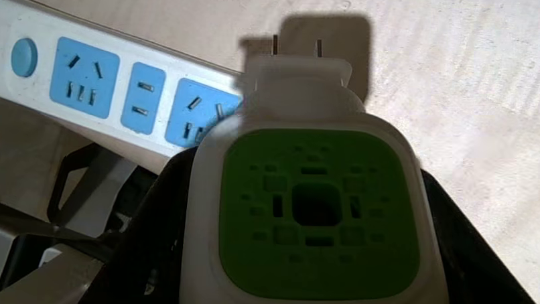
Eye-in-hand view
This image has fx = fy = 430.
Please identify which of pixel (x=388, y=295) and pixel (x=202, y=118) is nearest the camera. pixel (x=388, y=295)
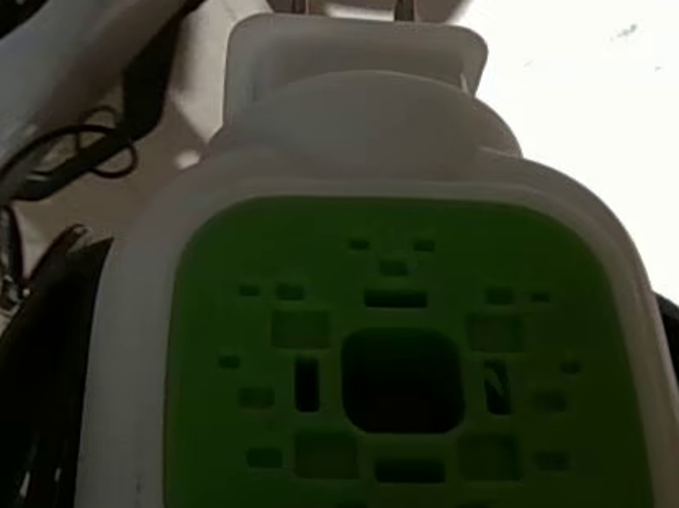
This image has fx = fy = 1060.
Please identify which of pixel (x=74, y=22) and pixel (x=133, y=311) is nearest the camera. pixel (x=133, y=311)
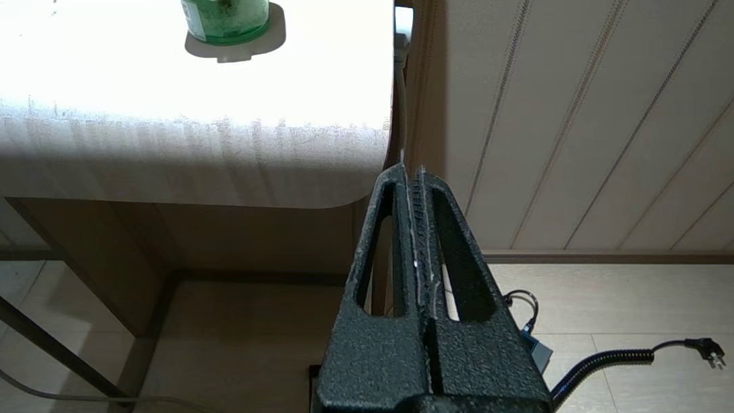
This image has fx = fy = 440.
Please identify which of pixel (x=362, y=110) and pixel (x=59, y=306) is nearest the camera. pixel (x=362, y=110)
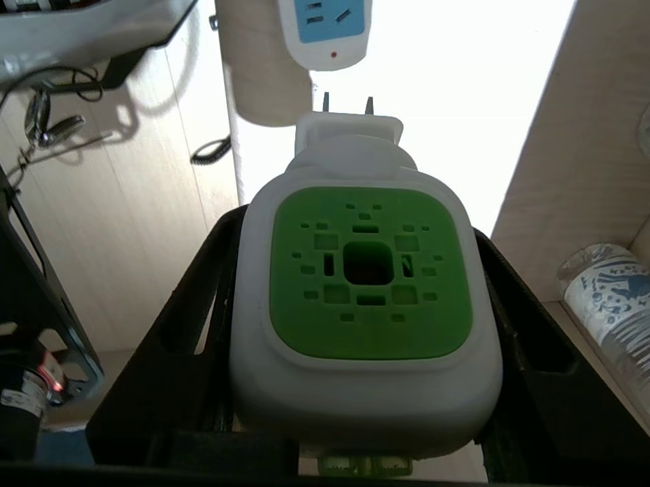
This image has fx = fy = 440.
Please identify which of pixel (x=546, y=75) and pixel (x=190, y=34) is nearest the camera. pixel (x=546, y=75)
